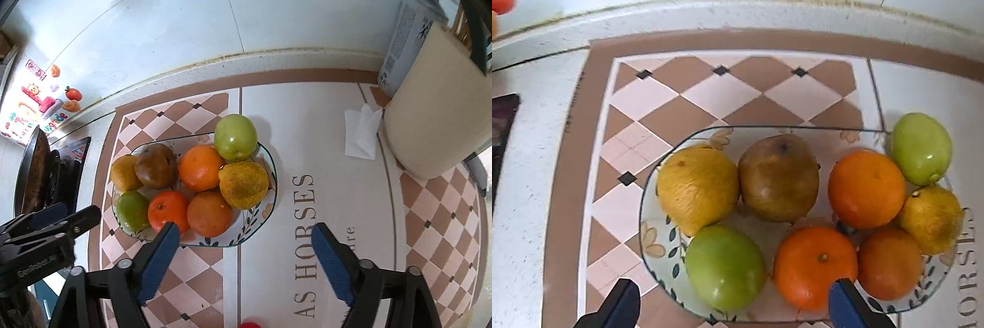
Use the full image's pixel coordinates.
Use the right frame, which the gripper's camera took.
[request] I'd like to know the width of the brown fruit seen at (778, 178). Answer in inches. Leave out the unit.
[reply] 2.2
